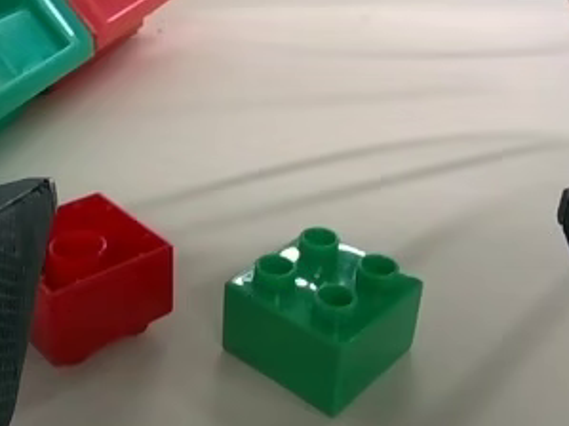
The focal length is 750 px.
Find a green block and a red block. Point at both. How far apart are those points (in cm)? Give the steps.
Green block: at (324, 312), depth ≈ 15.7 cm
Red block: at (109, 272), depth ≈ 16.5 cm
Gap in the image plane ≈ 4.7 cm
Depth gap = 16.5 − 15.7 = 0.8 cm
Total distance = √(gap in the image plane² + depth gap²) = √(4.7² + 0.8²) = 4.8 cm
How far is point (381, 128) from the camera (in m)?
0.293
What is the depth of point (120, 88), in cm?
31.9
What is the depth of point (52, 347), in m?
0.166
